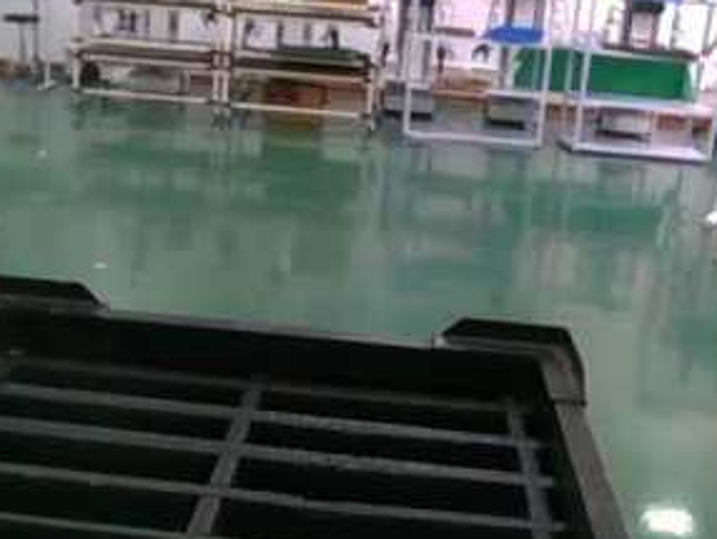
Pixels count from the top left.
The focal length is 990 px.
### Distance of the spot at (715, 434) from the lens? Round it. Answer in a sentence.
It's roughly 264 cm from the lens.

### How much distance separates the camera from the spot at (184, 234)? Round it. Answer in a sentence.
The spot at (184, 234) sits about 410 cm away.

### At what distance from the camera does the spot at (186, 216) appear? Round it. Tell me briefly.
Roughly 438 cm from the viewpoint.

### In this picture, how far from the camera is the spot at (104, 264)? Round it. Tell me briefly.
359 cm or so.

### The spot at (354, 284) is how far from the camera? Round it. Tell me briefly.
Roughly 366 cm.

